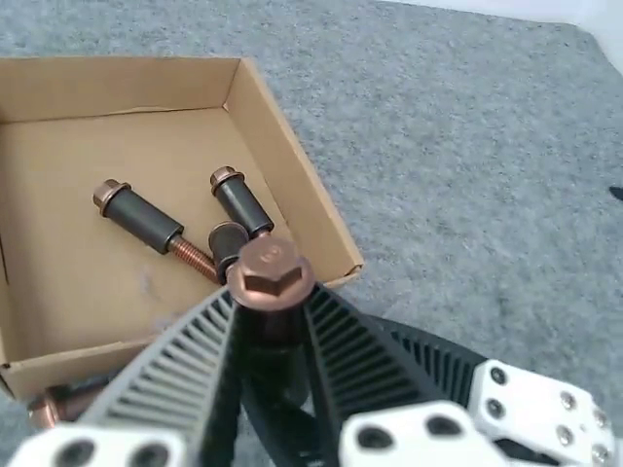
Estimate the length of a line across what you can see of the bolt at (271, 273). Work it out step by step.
Real span ~ 1.9 cm
Edges: (239, 302), (298, 251)
Apparent span = sqrt((298 - 239)**2 + (302 - 251)**2) = 78 px
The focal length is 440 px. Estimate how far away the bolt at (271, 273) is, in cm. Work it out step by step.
Distance from the camera = focal length * real span / apparent span = 440 * 1.9 / 78 = 10.7 cm
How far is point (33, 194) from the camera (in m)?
0.211
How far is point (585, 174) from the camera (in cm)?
38.5
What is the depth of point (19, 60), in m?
0.207
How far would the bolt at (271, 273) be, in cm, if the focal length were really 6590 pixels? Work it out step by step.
Distance from the camera = focal length * real span / apparent span = 6590 * 1.9 / 78 = 160.5 cm
